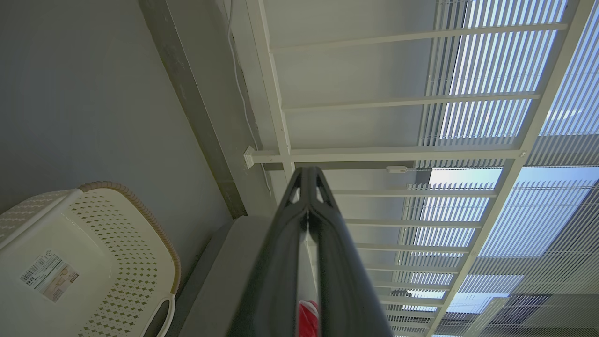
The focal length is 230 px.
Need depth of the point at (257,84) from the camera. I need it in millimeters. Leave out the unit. 982
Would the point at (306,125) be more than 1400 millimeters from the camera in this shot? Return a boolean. false
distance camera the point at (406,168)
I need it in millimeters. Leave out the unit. 1056
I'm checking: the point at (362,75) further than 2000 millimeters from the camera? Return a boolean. false
